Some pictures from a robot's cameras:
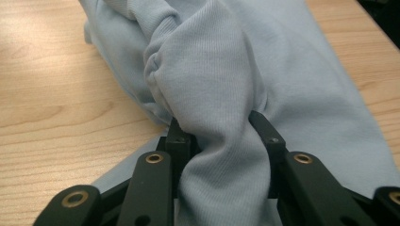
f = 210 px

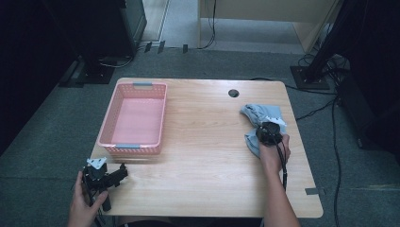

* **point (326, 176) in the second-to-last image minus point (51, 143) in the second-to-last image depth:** -5.9 centimetres
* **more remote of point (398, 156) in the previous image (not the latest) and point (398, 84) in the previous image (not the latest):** point (398, 84) in the previous image (not the latest)
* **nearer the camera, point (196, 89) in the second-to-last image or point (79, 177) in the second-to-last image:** point (196, 89) in the second-to-last image
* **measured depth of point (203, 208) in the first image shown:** 6.2 centimetres
